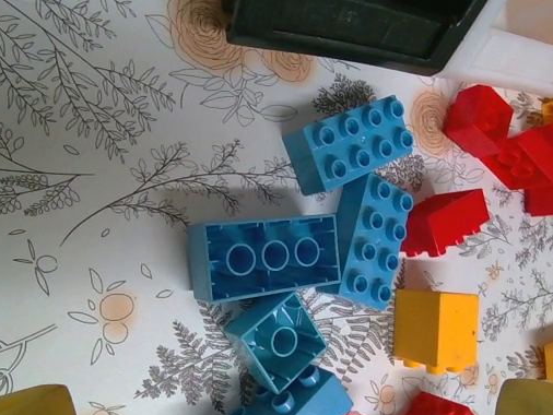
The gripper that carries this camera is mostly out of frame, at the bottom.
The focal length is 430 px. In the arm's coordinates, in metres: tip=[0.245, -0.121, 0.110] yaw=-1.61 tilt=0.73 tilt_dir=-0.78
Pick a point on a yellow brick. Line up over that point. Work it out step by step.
Yellow brick: pixel (434, 321)
Going straight down, the gripper lands at: (163, 341)
Offset right in the picture ≈ 0.132 m
Offset up in the picture ≈ 0.001 m
Picture right, in the arm's axes = (cos(yaw), sin(yaw)) = (cos(-1.61), sin(-1.61)) = (-0.039, -0.999)
Picture up, in the arm's axes = (-sin(yaw), cos(yaw)) = (0.999, -0.039)
Move = offset right × picture right + offset up × picture up = 0.132 × (-0.039, -0.999) + 0.001 × (0.999, -0.039) = (-0.004, -0.132) m
Goal = tip + move = (0.245, -0.121) + (-0.004, -0.132) = (0.241, -0.253) m
Length of the move = √((-0.004)² + (-0.132)²) = 0.132 m
Lined up before the move (within 0.02 m)? 0.132 ≥ 0.02, so no
